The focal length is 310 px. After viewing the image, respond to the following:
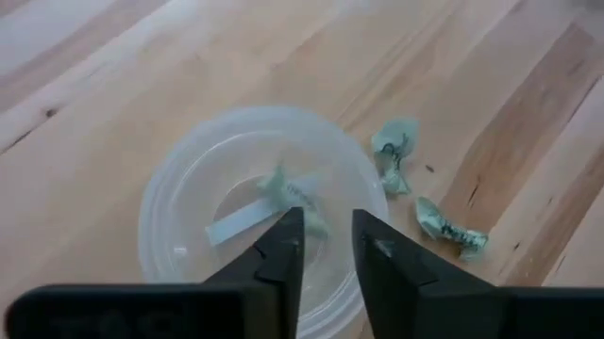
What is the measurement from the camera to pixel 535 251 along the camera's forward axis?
195mm

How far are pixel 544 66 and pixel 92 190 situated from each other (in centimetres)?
32.6

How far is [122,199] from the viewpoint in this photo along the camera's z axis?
17.5 cm

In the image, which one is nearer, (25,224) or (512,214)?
(25,224)

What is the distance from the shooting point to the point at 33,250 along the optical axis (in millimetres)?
163

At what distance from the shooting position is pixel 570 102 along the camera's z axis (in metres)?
0.228

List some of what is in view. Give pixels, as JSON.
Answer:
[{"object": "bin", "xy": [170, 217]}]

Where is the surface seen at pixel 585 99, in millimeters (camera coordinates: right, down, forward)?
(214, -56, 230)

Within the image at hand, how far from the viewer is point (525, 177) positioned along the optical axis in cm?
20.8

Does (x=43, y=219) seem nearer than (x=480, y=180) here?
Yes

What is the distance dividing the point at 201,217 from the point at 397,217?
0.118m

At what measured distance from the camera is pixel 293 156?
192mm

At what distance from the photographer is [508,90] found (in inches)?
8.83

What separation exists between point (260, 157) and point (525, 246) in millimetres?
179

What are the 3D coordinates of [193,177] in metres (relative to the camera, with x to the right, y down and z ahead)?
(-0.065, 0.003, 0.179)

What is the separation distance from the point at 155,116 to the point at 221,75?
0.162 ft

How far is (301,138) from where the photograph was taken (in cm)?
19.5

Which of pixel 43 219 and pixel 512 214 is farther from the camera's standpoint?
pixel 512 214
